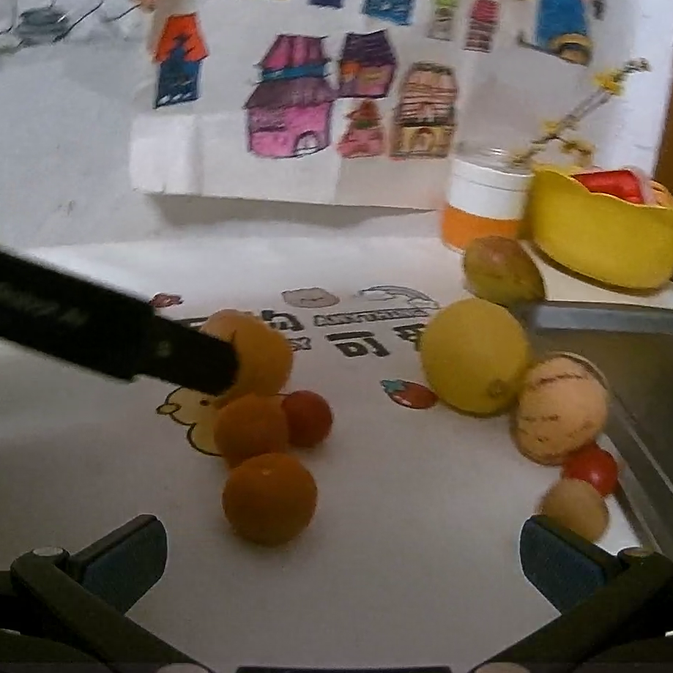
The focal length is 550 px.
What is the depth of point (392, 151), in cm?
48.9
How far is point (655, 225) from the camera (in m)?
0.440
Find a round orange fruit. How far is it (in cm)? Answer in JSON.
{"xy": [269, 493], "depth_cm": 18.3}
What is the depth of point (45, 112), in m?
0.348
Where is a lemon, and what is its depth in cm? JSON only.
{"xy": [477, 354], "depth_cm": 25.9}
